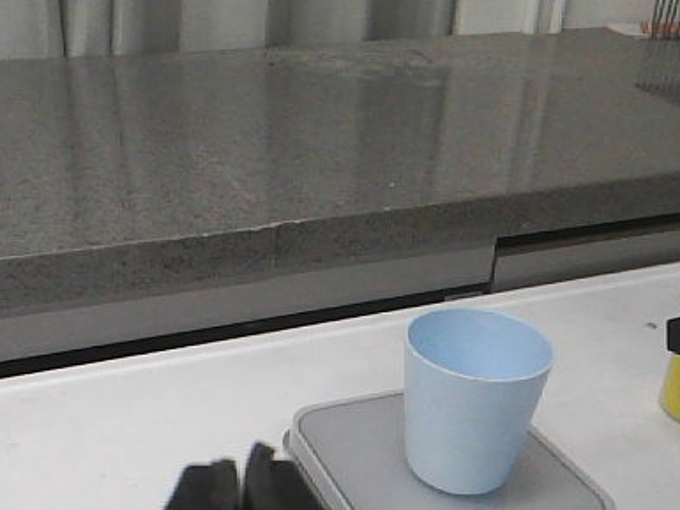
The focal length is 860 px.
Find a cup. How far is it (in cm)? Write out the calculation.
Pixel: (497, 366)
Edges: (478, 309), (478, 493)
Span in pixels = 493 - 309 = 184 px
True span ≈ 10.1 cm
Depth = focal length × true span / span in pixels = 860 × 10.1 / 184 = 47.2 cm
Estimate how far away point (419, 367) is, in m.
0.444
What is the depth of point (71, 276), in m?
0.616
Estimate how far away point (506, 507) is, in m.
0.467
